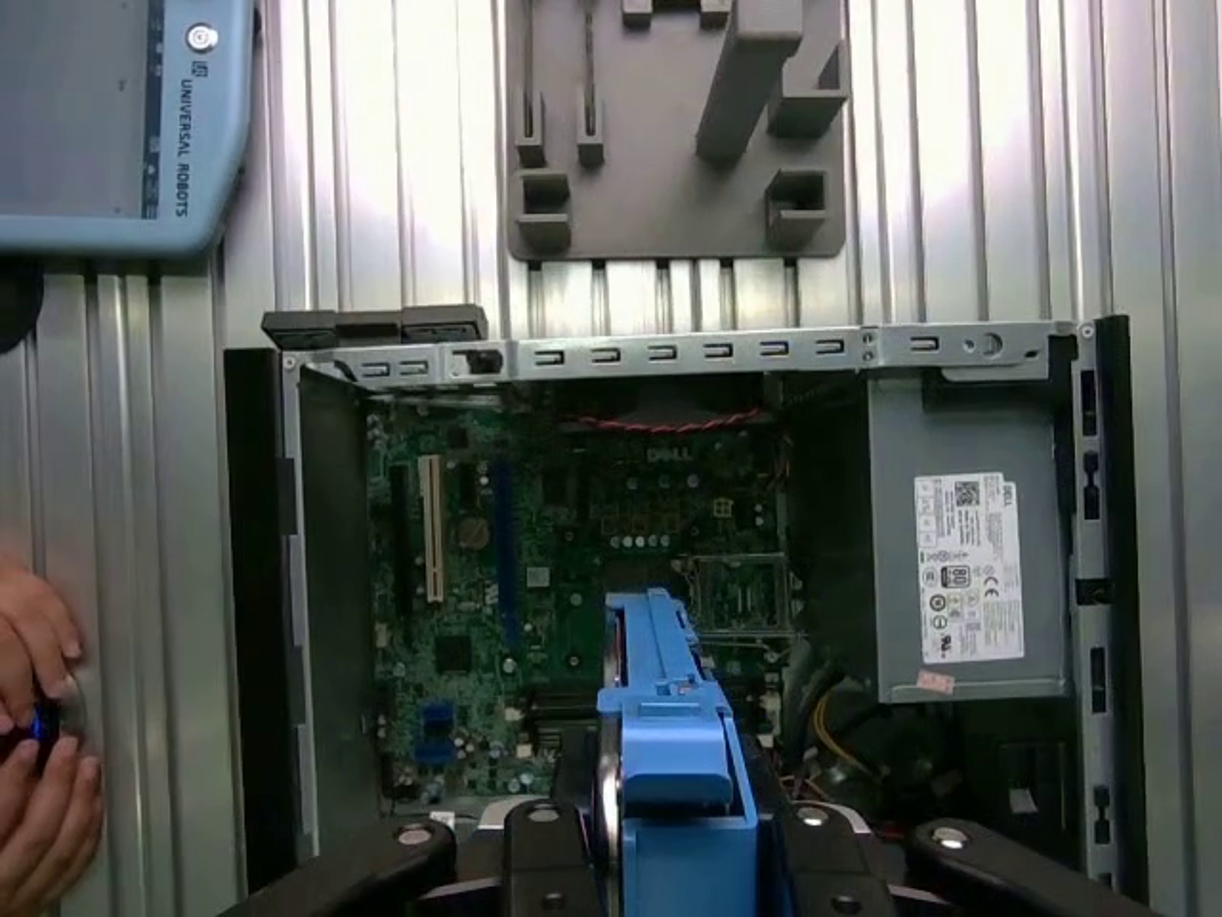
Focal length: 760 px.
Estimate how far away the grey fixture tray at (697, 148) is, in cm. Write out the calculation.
Actual size ≈ 20.7 cm
Edge pixels: (508, 129), (842, 129)
Apparent size = 842 - 508 = 334 px
Depth = focal length × actual size / apparent size = 760 × 20.7 / 334 = 47.1 cm
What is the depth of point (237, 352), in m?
0.295
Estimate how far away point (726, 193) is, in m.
0.466
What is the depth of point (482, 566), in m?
0.450
